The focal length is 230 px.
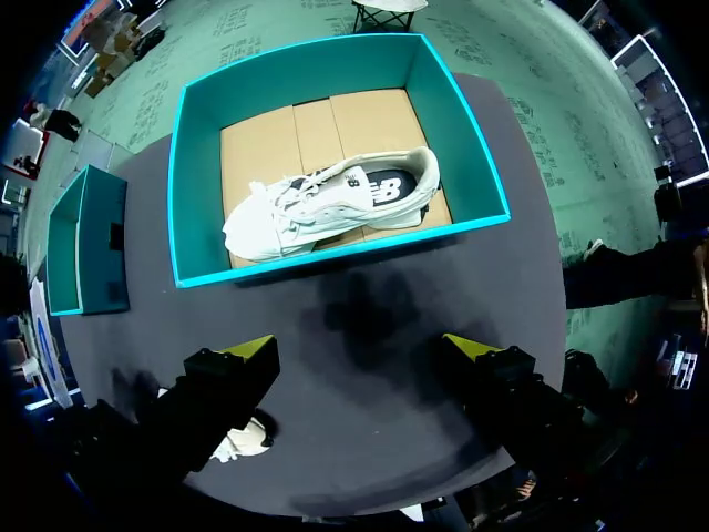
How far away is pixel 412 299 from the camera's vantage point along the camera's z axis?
1.122ft

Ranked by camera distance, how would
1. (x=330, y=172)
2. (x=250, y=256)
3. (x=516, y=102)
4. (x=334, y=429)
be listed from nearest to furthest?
(x=330, y=172)
(x=250, y=256)
(x=334, y=429)
(x=516, y=102)

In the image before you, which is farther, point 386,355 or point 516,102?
point 516,102

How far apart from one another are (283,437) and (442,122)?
0.579 metres

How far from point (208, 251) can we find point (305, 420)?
31.2 centimetres

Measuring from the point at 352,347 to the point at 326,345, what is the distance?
40 millimetres

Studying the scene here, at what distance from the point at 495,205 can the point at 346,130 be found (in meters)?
0.259

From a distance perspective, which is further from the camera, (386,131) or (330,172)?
(386,131)

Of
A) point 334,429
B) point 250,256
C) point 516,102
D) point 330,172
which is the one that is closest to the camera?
point 330,172

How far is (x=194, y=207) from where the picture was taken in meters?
0.245

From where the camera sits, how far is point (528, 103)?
125.6 centimetres

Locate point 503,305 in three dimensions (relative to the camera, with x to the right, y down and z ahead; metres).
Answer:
(0.249, 0.087, 0.347)

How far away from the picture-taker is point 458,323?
1.122 feet

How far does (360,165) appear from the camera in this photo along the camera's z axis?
0.269 metres

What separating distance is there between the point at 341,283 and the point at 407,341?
0.135m

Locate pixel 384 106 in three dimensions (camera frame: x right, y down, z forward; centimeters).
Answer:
(4.4, -25.9, 35.2)

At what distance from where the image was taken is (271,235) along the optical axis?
0.861ft

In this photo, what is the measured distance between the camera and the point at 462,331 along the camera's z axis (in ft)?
1.120

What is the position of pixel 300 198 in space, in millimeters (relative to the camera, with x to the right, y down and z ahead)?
(-66, -63, 254)

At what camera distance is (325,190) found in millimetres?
256

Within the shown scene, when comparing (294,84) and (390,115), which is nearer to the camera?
(294,84)

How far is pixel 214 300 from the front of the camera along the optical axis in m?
0.330

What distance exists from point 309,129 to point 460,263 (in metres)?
0.328
